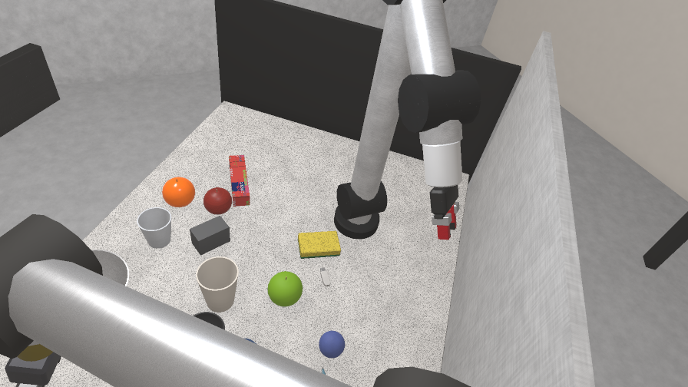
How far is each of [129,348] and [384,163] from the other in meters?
0.769

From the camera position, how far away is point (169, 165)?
1307mm

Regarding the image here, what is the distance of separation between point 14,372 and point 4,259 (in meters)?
0.207

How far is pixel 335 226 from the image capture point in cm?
122.3

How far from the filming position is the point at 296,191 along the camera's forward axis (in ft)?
4.271

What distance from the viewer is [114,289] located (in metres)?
0.430

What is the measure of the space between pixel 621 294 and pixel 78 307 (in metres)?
2.470

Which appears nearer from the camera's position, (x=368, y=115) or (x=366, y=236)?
(x=368, y=115)

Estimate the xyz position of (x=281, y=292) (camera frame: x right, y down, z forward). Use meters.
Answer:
(-0.140, 0.221, 0.974)

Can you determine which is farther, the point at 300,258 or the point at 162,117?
the point at 162,117

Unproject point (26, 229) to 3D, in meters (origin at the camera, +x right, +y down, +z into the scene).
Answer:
(-0.350, 0.039, 0.479)

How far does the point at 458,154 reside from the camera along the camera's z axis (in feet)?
2.501

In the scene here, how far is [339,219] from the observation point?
1198 mm

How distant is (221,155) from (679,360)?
7.150 feet

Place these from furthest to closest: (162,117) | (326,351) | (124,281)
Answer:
(162,117)
(124,281)
(326,351)

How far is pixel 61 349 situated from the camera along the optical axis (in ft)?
1.338

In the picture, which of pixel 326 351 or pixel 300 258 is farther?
pixel 300 258

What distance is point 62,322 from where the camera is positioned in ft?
1.326

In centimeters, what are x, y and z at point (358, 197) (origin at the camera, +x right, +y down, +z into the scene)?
(3.7, 1.1, 112.0)

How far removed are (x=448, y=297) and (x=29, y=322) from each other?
2.955 feet

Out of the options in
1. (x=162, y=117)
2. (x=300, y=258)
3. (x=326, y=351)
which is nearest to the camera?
(x=326, y=351)

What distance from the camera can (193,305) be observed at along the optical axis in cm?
99.3

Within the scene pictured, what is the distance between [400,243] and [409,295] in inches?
6.52
